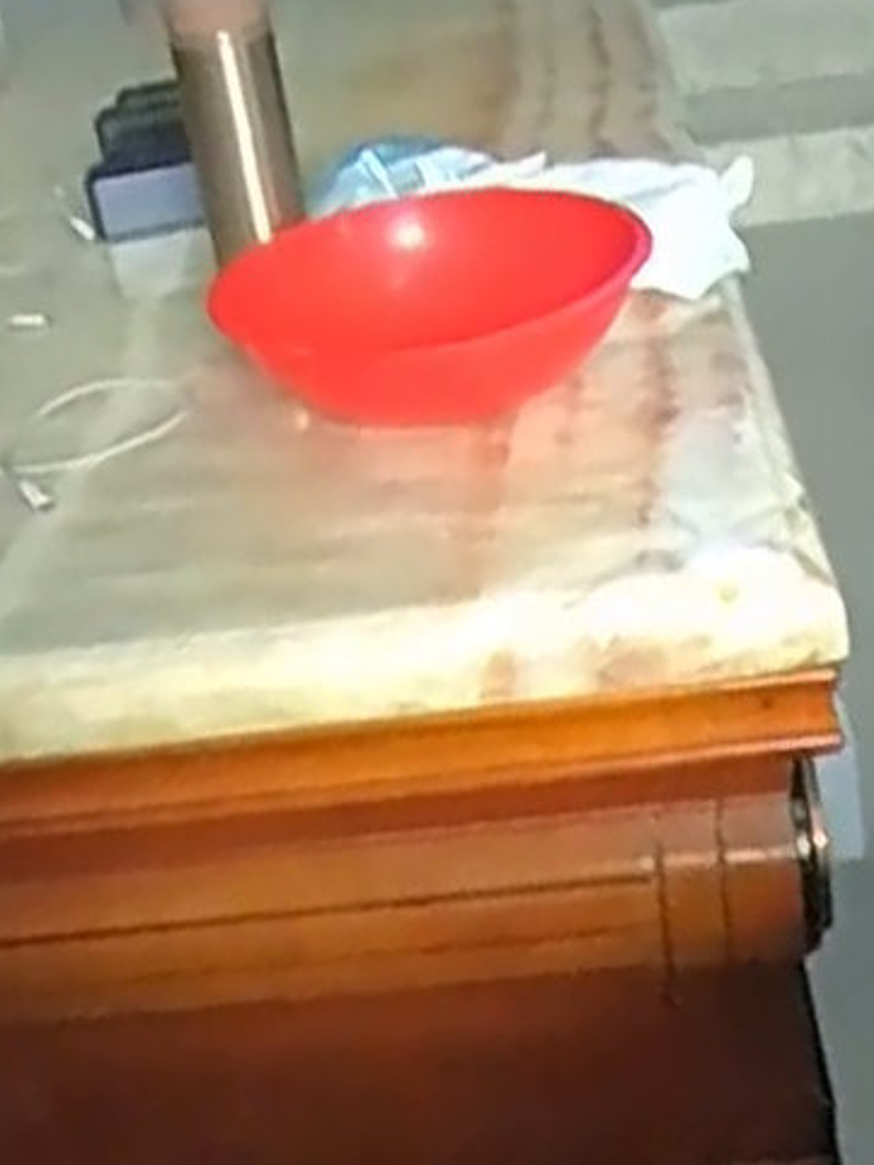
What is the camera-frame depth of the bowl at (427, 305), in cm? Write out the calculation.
Opposite edges: (206, 297), (650, 253)
Physical size across the view ≈ 26.2 cm
Size in pixels = √((650 - 206)² + (297 - 253)²) = 446 px
Focal length ≈ 1730 px
Distance = focal length × physical size / size in pixels = 1730 × 26.2 / 446 = 101.6 cm
